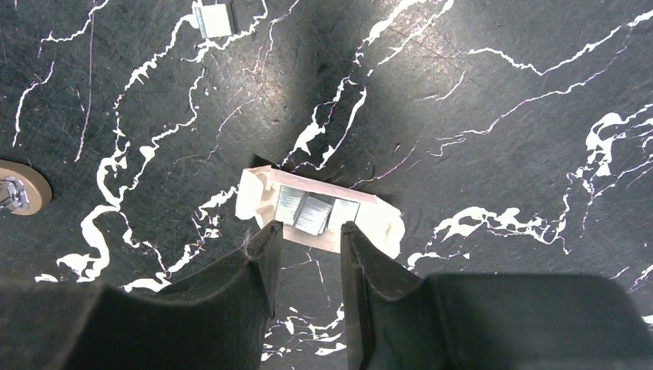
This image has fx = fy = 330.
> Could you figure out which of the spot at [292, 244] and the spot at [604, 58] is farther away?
The spot at [292, 244]
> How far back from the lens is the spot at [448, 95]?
142 mm
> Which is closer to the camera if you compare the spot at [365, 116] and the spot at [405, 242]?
The spot at [365, 116]
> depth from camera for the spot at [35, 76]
147 mm
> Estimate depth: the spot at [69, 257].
198 mm
